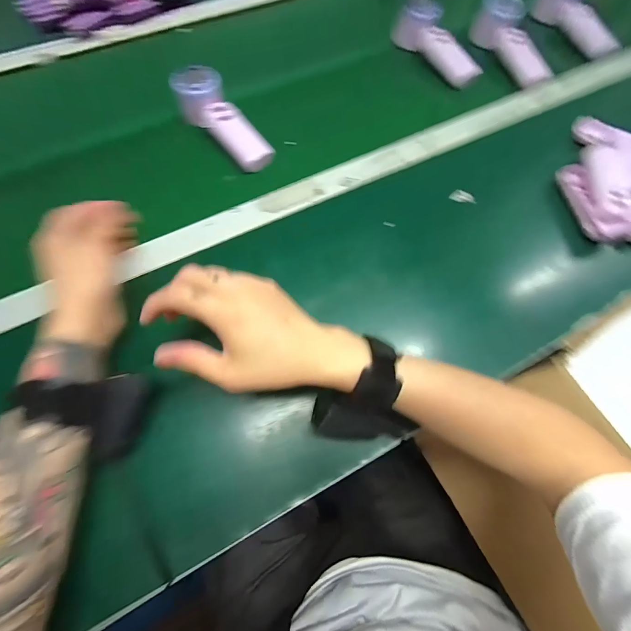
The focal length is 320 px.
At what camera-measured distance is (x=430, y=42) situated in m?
0.50

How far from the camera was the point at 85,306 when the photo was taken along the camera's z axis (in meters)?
0.28

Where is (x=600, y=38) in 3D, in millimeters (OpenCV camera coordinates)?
(473, -462, 522)

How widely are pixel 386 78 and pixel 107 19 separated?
1.556 ft

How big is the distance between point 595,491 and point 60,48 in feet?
2.82

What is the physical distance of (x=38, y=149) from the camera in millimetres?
580

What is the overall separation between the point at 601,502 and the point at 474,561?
25.1 cm

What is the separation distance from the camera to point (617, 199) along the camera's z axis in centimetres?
39.5

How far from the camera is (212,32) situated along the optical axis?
54.0 cm

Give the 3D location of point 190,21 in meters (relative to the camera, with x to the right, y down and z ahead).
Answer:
(-0.212, -0.500, 0.520)

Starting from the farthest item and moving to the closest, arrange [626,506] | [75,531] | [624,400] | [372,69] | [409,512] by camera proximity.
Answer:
[624,400], [372,69], [409,512], [75,531], [626,506]

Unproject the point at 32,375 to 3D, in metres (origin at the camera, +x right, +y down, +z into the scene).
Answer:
(-0.221, 0.046, 0.246)

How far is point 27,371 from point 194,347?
13.1 centimetres

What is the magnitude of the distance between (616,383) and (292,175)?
2.891ft

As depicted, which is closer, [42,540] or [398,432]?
[42,540]

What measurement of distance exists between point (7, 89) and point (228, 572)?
2.702ft

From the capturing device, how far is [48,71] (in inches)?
20.94

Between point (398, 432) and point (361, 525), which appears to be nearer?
point (398, 432)

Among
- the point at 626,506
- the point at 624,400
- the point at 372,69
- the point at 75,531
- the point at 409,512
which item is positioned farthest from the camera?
the point at 624,400

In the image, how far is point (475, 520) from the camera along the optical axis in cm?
40.1

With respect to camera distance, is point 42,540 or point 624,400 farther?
point 624,400

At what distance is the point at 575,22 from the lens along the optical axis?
1.763ft

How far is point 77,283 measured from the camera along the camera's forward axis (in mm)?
276
